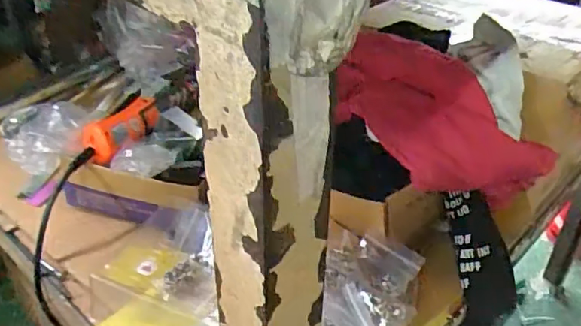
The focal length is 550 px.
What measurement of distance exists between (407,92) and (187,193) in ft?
0.831

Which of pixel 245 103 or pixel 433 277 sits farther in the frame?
pixel 433 277

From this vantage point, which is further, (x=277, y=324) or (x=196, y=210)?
(x=196, y=210)

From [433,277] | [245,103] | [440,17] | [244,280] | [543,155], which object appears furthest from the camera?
[440,17]

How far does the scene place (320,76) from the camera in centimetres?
19.7

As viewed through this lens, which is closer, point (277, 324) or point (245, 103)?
point (245, 103)

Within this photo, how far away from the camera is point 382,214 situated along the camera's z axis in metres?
0.526

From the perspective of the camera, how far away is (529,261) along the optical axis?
1125 mm

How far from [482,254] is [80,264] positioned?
409 mm

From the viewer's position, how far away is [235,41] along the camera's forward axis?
0.183 metres

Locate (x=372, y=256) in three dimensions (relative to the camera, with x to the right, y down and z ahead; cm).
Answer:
(7.7, 8.8, 51.9)

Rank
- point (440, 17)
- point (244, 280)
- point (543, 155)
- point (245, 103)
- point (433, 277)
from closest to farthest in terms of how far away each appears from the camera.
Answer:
1. point (245, 103)
2. point (244, 280)
3. point (543, 155)
4. point (433, 277)
5. point (440, 17)

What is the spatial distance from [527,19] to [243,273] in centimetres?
59.0

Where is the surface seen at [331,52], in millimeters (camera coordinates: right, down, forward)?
(14, -38, 188)

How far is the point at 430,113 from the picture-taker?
556 millimetres

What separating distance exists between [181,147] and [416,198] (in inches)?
11.19

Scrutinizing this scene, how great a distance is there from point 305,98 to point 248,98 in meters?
0.021

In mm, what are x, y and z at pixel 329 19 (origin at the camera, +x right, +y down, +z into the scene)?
(13, -49, 188)

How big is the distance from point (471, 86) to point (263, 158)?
0.392m

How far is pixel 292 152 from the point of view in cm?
21.0

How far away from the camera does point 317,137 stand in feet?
0.700

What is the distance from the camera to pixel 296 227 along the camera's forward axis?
23.6 centimetres

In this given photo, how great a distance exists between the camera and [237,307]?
0.269m
